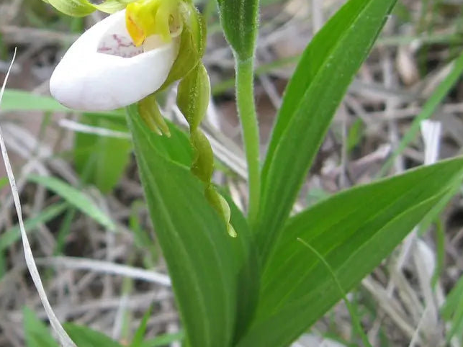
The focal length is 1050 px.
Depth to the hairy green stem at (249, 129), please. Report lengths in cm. 17.9 centimetres
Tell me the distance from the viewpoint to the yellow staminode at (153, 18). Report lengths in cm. 16.6 centimetres
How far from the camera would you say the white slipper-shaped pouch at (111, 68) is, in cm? 15.7 centimetres
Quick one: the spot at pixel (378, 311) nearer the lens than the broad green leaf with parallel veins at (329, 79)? no
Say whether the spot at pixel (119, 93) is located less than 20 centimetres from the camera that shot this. yes
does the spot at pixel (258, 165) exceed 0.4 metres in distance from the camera no
